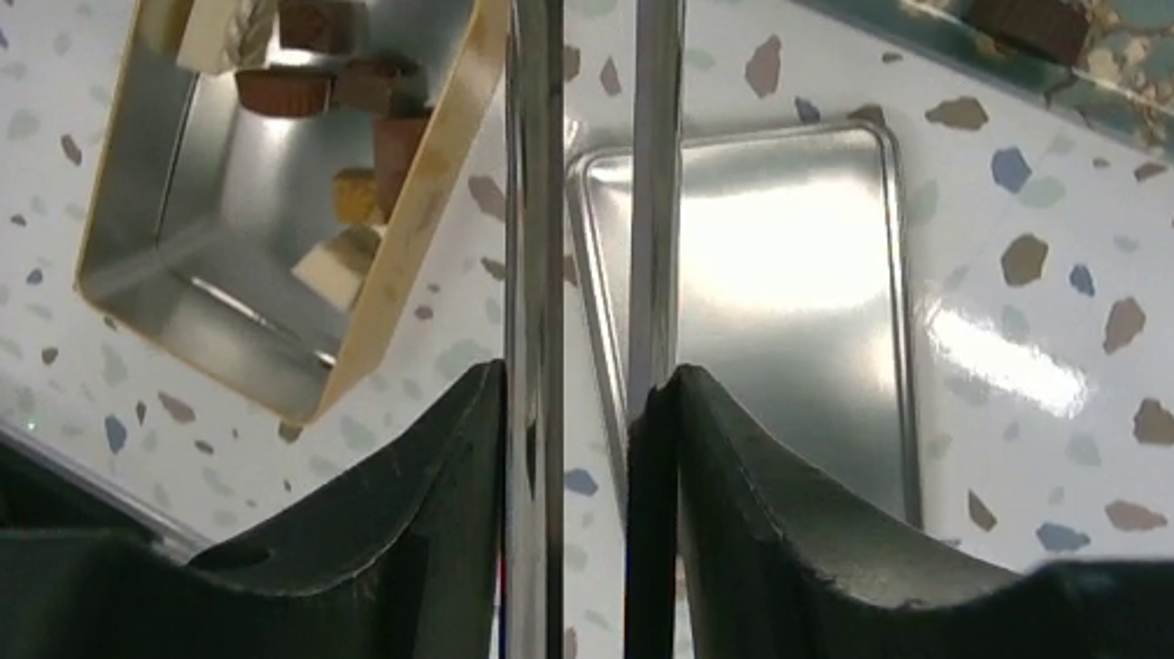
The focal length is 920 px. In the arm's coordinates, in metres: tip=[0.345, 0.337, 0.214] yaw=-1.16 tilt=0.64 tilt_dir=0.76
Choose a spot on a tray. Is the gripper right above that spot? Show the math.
Tray: pixel (795, 317)
Where the gripper would land: (728, 180)
Gap right in the image ≈ 0.027 m
Gap up in the image ≈ -0.051 m
Image right, in the arm's axes = (cos(yaw), sin(yaw)) = (cos(-1.16), sin(-1.16)) = (0.399, -0.917)
Image up, in the arm's axes = (-sin(yaw), cos(yaw)) = (0.917, 0.399)
Move = gap right × image right + gap up × image up = 0.027 × (0.399, -0.917) + (-0.051) × (0.917, 0.399) = (-0.036, -0.045) m
Target = tip + move = (0.345, 0.337) + (-0.036, -0.045) = (0.309, 0.292) m
Distance to move = √((-0.036)² + (-0.045)²) = 0.058 m
Lined up (within 0.02 m)? 0.058 ≥ 0.02, so no
